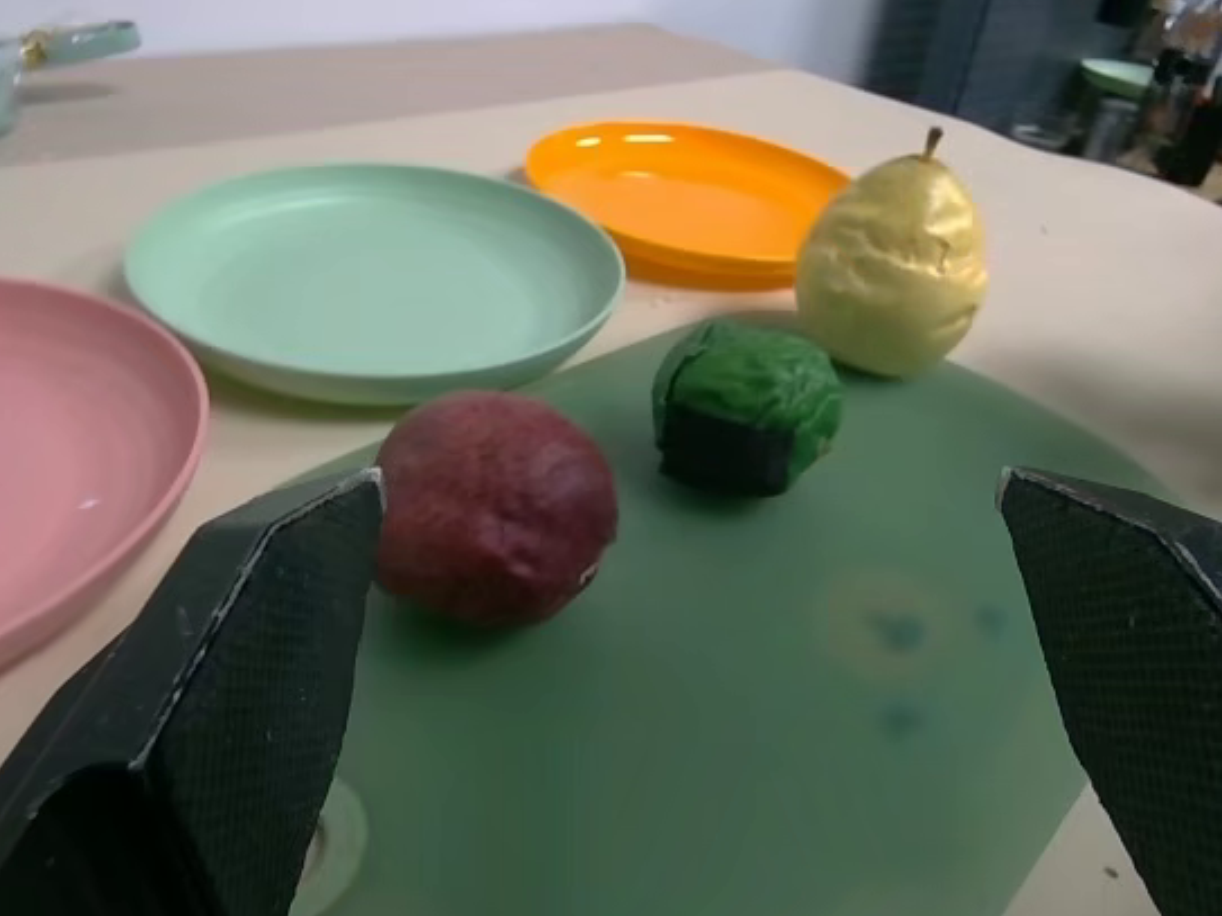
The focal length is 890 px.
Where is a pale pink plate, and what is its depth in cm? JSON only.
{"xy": [50, 412], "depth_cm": 27.5}
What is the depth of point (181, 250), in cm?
35.8
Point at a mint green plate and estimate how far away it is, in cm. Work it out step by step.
Pixel: (338, 282)
Edge pixels: (129, 284), (622, 284)
Span in pixels = 622 - 129 = 493 px
Real span ≈ 18.7 cm
Depth = focal length * real span / span in pixels = 890 * 18.7 / 493 = 33.8 cm
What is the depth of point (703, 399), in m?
0.26
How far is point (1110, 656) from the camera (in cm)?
8.1
